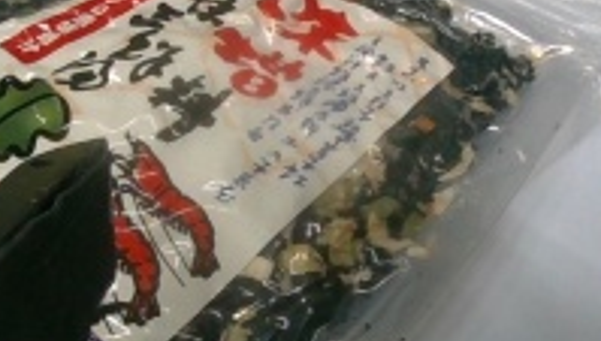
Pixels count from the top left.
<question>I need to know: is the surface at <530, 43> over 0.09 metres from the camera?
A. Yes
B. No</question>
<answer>A</answer>
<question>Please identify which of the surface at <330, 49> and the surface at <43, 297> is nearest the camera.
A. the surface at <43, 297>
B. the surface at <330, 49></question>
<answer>A</answer>
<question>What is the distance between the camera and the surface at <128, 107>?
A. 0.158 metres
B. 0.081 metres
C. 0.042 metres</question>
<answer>A</answer>
